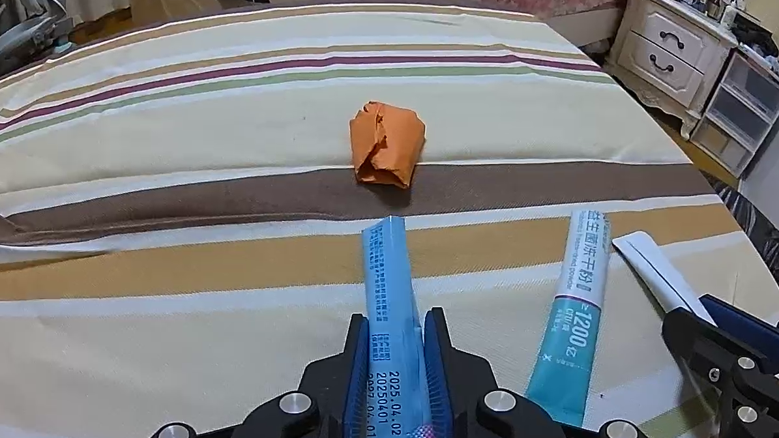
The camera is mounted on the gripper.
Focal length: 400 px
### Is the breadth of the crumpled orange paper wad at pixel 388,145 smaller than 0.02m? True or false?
false

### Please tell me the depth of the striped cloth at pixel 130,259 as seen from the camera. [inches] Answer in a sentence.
From where the picture was taken, the striped cloth at pixel 130,259 is about 5.5in away.

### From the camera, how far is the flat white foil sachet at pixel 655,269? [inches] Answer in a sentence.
The distance between the lens and the flat white foil sachet at pixel 655,269 is 5.9in.

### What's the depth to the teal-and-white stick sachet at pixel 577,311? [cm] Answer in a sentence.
The estimated depth of the teal-and-white stick sachet at pixel 577,311 from the camera is 13.1cm.

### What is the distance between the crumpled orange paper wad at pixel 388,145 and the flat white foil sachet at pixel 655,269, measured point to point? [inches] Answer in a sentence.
A straight line from the crumpled orange paper wad at pixel 388,145 to the flat white foil sachet at pixel 655,269 would be 5.2in long.

